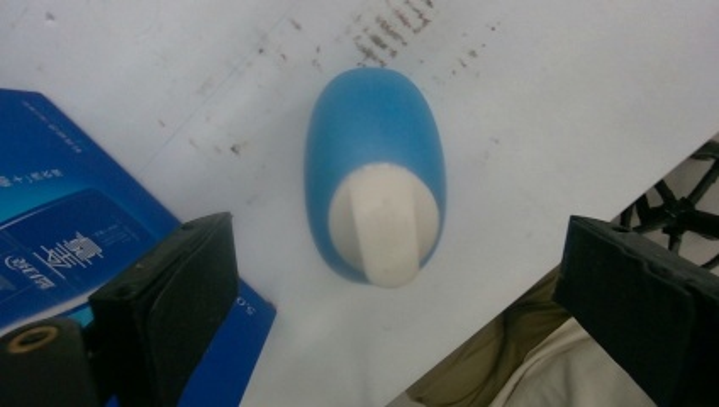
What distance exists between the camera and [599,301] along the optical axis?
0.271ft

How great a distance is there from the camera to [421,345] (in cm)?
33.2

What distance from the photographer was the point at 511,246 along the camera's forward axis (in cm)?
31.5

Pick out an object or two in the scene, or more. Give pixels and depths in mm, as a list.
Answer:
- bottle (373, 138): 117 mm

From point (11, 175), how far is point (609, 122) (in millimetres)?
404

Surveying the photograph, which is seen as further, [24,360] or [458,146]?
[458,146]

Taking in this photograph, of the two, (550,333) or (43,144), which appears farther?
(550,333)

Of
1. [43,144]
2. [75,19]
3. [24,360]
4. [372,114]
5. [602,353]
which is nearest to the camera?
[24,360]

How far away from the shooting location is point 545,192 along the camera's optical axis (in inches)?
12.01

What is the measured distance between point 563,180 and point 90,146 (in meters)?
0.370

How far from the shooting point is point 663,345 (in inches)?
2.62

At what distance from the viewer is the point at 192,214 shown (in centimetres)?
29.7

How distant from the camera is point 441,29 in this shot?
10.75 inches

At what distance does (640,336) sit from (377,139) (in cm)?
8.1

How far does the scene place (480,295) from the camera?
32.4 centimetres

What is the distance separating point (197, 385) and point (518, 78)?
11.85 inches

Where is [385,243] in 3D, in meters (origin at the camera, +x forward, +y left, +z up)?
(0.099, -0.007, -0.011)

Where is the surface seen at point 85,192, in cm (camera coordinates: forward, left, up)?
(23.3, 17.5, 0.7)
